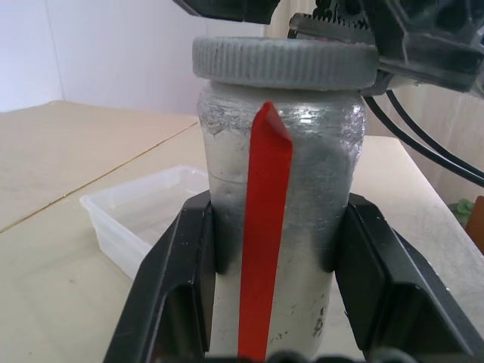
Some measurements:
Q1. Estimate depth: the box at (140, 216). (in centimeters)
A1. Somewhere near 26.6 centimeters.

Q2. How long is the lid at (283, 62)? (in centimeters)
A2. 4.3 centimeters or so.

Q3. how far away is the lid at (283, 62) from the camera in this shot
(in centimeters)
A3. Its depth is about 6.1 centimeters.

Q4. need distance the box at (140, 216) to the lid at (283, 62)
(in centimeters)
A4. ~23.5 centimeters

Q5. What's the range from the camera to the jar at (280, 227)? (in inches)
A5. That's 2.8 inches.

